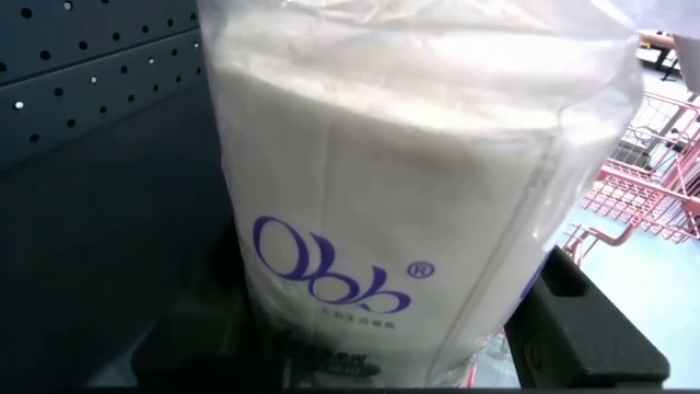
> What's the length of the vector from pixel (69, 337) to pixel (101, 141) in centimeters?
They're about 15.3 centimeters apart.
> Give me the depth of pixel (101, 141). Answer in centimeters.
Around 26.1 centimeters.
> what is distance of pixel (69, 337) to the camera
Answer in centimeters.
Close to 16.6 centimeters.
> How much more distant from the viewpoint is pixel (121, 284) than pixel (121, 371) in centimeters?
I'd say 3.0 centimeters.
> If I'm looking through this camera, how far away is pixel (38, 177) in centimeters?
Depth: 22.9 centimeters.
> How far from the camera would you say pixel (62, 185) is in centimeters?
Its depth is about 23.0 centimeters.
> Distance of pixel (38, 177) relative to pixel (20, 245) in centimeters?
Around 5.5 centimeters.
